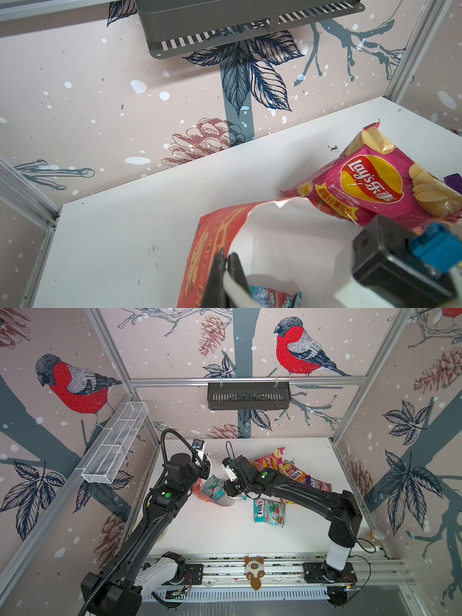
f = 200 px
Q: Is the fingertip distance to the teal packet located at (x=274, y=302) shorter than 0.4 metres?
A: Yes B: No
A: A: Yes
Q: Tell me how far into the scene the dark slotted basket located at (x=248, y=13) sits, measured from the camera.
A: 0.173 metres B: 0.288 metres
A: B: 0.288 metres
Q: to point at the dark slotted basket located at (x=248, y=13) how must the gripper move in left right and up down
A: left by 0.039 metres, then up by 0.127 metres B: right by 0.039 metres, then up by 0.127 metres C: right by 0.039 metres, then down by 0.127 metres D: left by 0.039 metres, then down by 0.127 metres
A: B: right by 0.039 metres, then up by 0.127 metres
